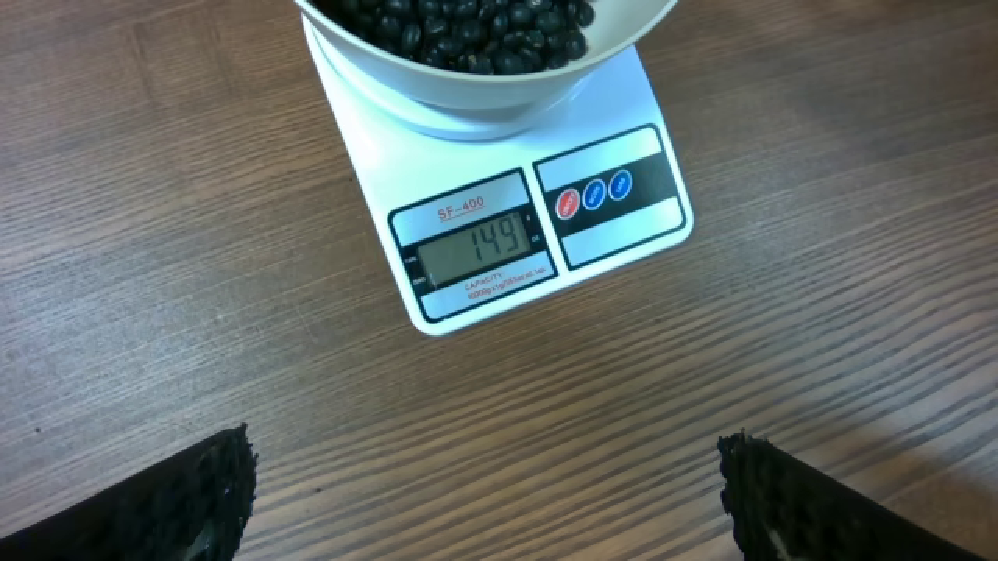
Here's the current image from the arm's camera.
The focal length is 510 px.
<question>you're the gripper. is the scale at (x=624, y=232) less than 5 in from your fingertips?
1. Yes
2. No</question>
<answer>2</answer>
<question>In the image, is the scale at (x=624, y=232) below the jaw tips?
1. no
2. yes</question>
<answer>1</answer>
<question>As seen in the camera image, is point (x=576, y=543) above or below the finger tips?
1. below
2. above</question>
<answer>1</answer>
